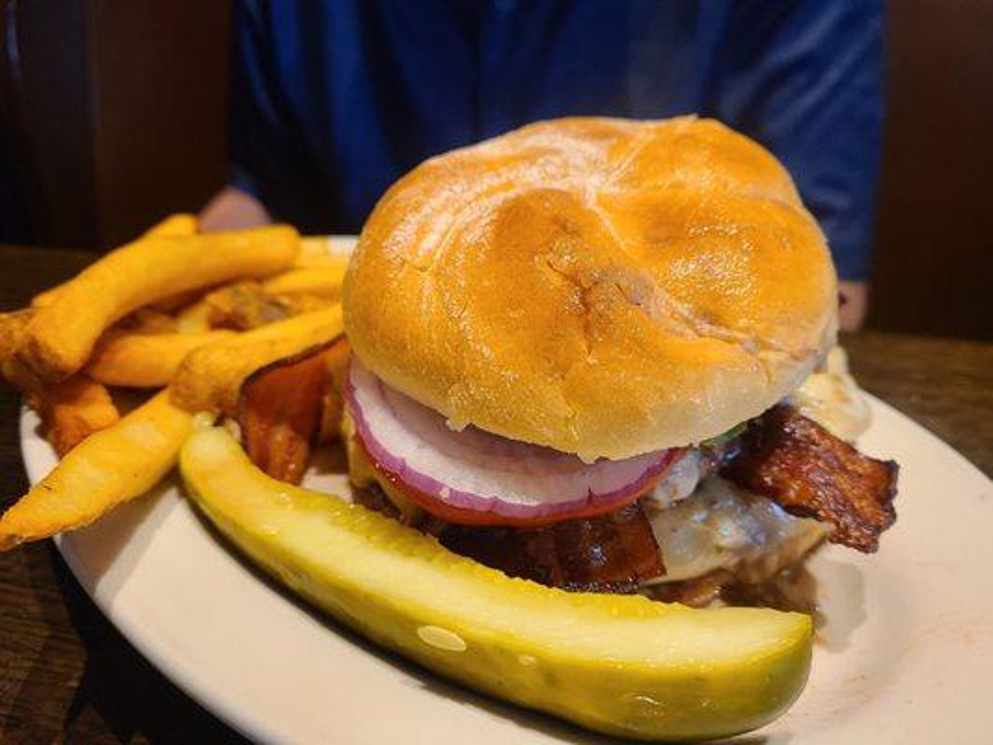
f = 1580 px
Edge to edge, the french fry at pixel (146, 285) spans 1.4 centimetres.
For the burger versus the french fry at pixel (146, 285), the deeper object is the french fry.
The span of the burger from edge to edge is 11.0 centimetres.
